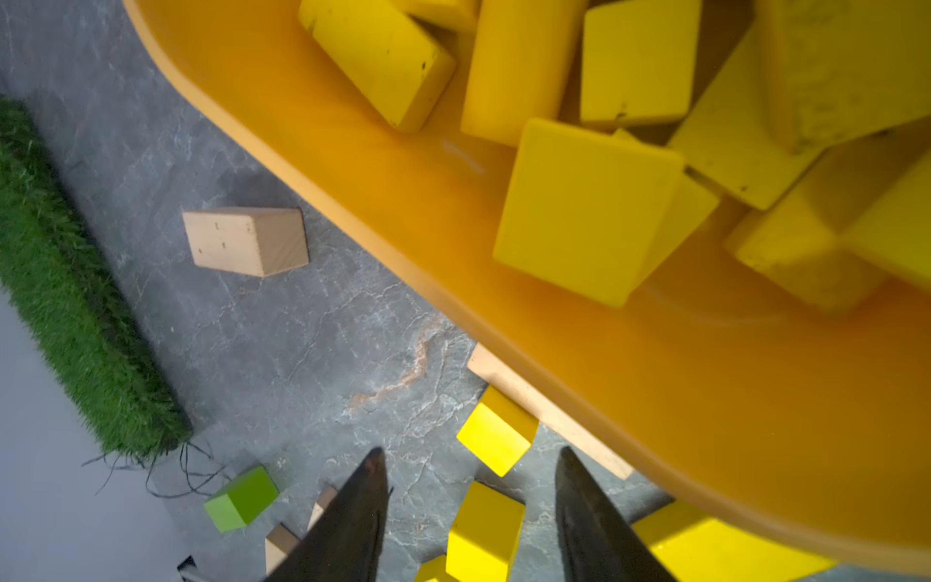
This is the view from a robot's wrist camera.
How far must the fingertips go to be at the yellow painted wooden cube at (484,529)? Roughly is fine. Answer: Approximately 3 inches
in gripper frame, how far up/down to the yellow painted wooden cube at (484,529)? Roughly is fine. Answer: 3 inches down
